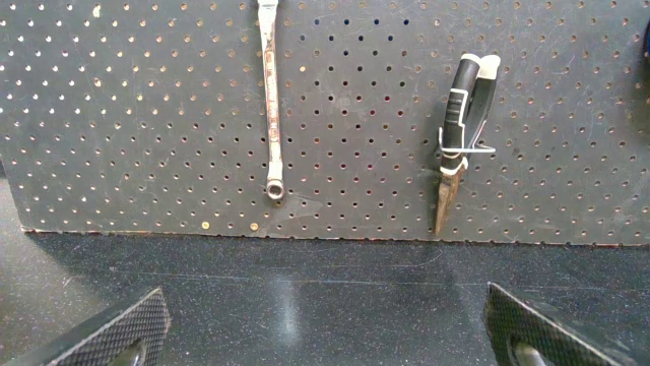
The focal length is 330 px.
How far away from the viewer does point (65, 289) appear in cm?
29.3

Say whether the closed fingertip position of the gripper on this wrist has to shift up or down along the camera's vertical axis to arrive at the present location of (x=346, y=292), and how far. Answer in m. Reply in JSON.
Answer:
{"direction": "down", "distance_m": 0.060}

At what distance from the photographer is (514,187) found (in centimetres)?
32.7

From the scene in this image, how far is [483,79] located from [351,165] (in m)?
0.137

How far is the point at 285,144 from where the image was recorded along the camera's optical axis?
1.062 feet

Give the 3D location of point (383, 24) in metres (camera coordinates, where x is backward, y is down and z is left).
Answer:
(-0.285, -0.138, -0.057)

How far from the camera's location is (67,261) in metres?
0.325

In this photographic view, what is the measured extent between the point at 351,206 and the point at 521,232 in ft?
0.588

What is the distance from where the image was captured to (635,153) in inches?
12.10

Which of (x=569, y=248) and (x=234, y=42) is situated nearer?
(x=234, y=42)

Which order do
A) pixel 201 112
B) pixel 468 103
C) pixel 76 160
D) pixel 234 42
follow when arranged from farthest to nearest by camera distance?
pixel 76 160, pixel 201 112, pixel 234 42, pixel 468 103

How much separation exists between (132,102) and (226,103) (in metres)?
0.093

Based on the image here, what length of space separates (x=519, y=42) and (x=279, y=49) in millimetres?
210

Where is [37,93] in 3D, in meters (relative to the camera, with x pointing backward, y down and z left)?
(-0.317, -0.088, 0.273)

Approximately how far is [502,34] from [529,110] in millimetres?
74

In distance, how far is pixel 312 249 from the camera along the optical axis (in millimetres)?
342

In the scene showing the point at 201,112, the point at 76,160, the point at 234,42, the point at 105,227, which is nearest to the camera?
the point at 234,42

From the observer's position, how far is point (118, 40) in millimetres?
299

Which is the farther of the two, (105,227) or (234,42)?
(105,227)

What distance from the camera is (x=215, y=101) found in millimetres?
312

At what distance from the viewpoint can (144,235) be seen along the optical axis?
360 millimetres

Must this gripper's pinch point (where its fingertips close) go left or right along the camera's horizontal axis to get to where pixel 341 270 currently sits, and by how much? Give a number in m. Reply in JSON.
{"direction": "right", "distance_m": 0.023}

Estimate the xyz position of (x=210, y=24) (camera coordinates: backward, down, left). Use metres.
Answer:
(-0.291, -0.141, 0.095)

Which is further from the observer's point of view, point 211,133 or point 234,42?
point 211,133

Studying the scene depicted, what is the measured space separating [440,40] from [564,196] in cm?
20.0

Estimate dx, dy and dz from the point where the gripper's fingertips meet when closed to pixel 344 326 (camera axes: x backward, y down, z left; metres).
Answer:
(-0.165, 0.078, -0.021)

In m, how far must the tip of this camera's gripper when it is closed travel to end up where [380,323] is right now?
0.190
